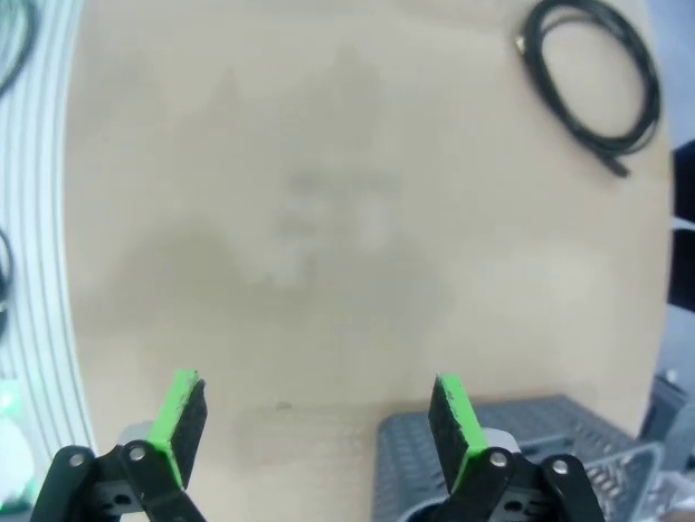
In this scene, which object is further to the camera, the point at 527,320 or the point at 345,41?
the point at 527,320

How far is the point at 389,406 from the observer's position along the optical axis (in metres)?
0.329

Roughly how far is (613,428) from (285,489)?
29.4 cm

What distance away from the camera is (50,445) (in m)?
0.445

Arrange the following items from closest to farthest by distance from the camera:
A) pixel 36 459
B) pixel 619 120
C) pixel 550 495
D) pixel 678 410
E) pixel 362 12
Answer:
pixel 550 495 → pixel 362 12 → pixel 619 120 → pixel 36 459 → pixel 678 410

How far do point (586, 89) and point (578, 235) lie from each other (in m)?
0.141

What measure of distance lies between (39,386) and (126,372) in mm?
289

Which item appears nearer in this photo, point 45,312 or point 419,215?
point 419,215

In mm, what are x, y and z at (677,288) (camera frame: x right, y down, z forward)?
(632, 49, 595)

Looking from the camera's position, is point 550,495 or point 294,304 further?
point 294,304

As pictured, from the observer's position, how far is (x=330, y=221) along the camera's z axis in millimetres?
307

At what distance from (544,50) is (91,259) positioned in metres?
0.436

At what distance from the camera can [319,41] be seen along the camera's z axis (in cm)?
29.0

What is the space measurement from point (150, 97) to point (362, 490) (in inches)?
15.28

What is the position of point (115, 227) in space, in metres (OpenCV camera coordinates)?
(-0.186, -0.028, 0.290)

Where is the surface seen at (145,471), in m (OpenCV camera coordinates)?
(-0.047, 0.048, 0.077)

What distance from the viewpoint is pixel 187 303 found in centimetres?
30.3

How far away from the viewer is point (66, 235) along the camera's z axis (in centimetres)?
28.6

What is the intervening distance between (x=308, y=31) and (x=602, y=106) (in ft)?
0.918

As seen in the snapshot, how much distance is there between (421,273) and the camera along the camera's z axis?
31.8 centimetres

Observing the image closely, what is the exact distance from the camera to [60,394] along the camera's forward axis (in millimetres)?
440

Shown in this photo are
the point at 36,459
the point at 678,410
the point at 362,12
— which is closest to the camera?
the point at 362,12

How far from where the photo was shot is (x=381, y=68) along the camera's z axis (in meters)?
0.297
